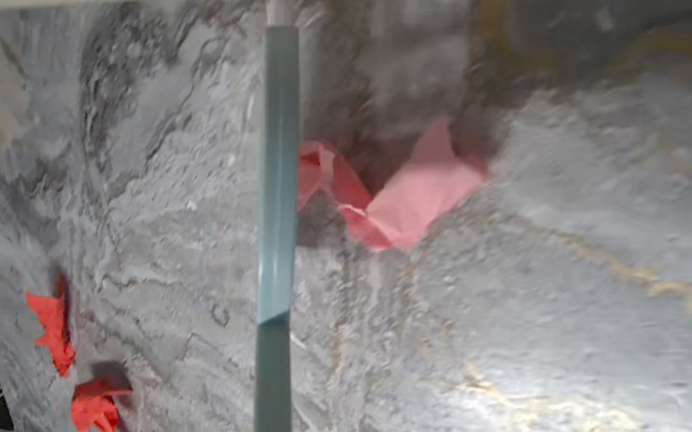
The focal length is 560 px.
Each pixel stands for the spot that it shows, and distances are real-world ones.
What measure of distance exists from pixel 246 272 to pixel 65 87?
0.174 metres

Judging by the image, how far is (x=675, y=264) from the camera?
0.492 feet

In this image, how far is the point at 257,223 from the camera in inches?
9.63

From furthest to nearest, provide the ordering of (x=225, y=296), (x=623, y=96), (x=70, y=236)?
(x=70, y=236), (x=225, y=296), (x=623, y=96)

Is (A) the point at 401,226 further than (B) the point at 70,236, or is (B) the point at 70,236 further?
(B) the point at 70,236

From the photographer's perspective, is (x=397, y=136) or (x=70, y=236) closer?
(x=397, y=136)

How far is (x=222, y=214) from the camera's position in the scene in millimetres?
258

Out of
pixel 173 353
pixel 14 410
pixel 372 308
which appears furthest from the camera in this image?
pixel 14 410

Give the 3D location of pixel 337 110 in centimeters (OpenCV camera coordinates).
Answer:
(-0.5, -3.4, 20.5)

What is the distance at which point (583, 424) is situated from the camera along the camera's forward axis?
0.562 ft

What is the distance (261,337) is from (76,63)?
0.854ft

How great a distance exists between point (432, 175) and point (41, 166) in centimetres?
31.3

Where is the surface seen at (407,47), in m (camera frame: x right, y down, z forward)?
(0.017, -0.048, 0.184)

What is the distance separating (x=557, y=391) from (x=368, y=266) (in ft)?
0.241

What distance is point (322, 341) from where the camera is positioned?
23.3 centimetres

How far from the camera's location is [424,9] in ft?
0.584

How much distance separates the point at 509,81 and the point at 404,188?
0.042 metres

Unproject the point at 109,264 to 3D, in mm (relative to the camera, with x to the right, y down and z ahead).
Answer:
(-155, 30, 345)

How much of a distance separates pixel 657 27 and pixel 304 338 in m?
0.159

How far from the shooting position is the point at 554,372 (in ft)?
0.569

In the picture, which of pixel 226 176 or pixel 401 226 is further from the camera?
pixel 226 176

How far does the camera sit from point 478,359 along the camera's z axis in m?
0.189

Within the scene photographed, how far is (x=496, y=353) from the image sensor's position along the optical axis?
184 millimetres
